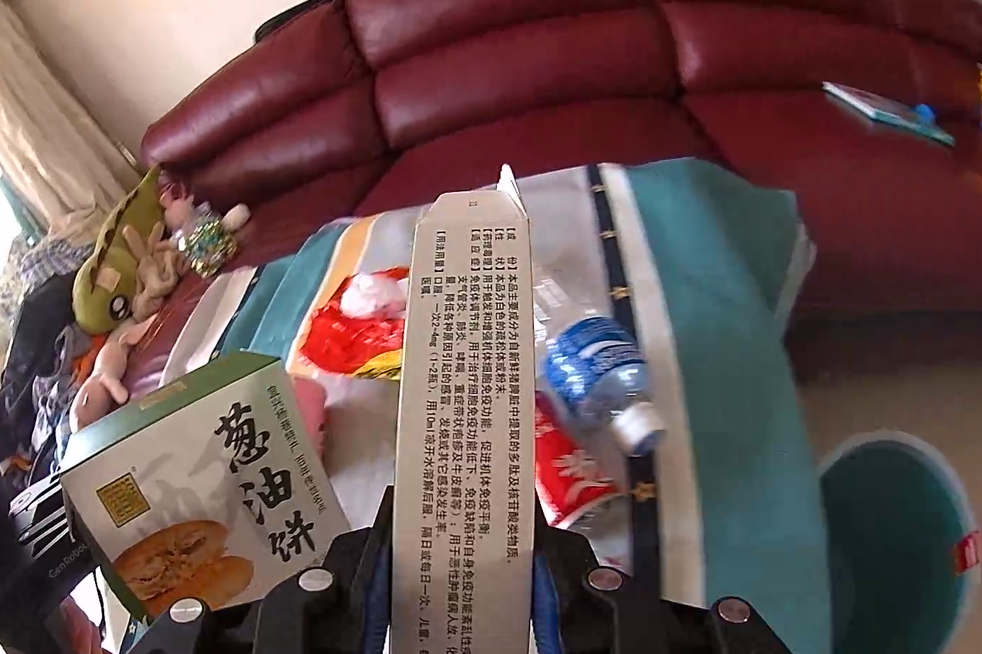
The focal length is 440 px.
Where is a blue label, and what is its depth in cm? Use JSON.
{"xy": [594, 347], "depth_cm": 27.0}
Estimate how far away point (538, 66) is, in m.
0.746
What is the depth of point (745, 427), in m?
0.257
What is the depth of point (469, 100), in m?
0.827
